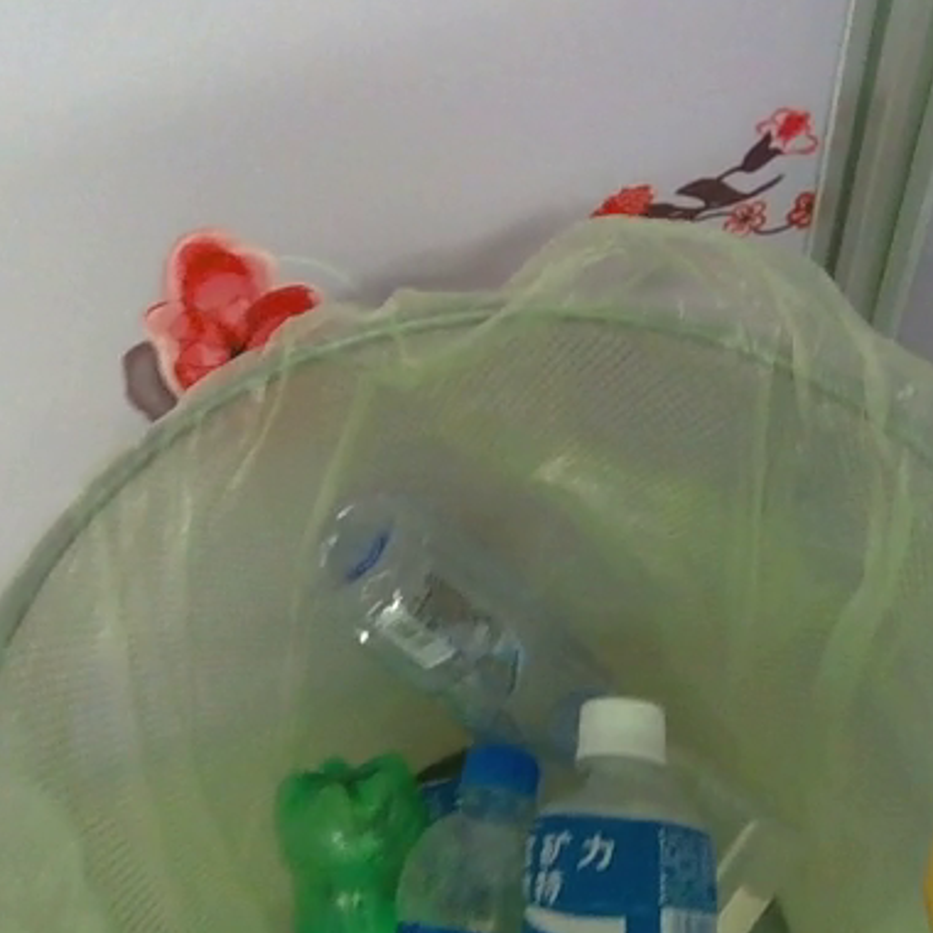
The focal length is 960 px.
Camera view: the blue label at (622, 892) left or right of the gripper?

The blue label at (622, 892)? right.

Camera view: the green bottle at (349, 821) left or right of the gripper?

The green bottle at (349, 821)? left.

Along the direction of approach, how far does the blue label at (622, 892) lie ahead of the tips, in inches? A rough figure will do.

Something like 6 inches.

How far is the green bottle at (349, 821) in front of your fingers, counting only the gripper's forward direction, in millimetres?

The green bottle at (349, 821) is 215 millimetres ahead.

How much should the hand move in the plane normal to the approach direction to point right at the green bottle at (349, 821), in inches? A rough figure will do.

Move the gripper 1 inch left and 8 inches down.

